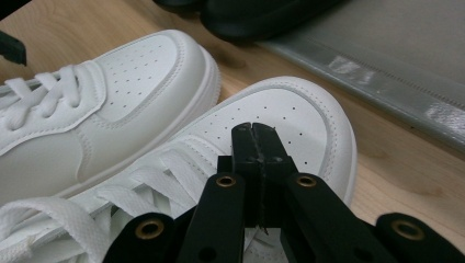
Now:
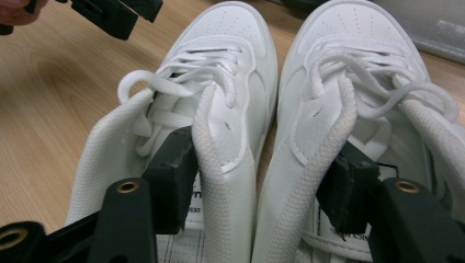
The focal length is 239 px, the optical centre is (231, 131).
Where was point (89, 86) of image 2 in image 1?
hidden
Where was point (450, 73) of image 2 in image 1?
[381, 133]
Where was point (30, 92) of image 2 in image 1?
out of view
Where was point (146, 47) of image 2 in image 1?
hidden
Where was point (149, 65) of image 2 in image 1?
hidden
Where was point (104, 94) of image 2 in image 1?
hidden
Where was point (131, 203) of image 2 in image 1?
on the gripper
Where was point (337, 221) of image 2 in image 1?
on the gripper
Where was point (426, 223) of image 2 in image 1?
on the gripper
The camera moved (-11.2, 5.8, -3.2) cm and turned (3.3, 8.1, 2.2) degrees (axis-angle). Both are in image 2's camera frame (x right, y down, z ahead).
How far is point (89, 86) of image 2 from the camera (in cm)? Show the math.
Same point in image 1: hidden, so can't triangulate
Depth ≈ 26.0 cm
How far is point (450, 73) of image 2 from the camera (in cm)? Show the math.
Same point in image 1: (381, 133)
Lens distortion: small
With the camera's turn undone = (381, 133) rotated by (-3.3, -8.1, -2.2) degrees = (338, 141)
Shift in x = 338 − 450 = -112 px
Pixels from centre = 338 − 231 = 107 px
Depth = (focal length × move right − pixels from centre × move ahead) / shift = (239 × (-11.2) − 107 × (-3.2)) / (-112) = (-2676.8 − (-342.4)) / (-112) = -2334.4 / (-112) = 20.8 cm
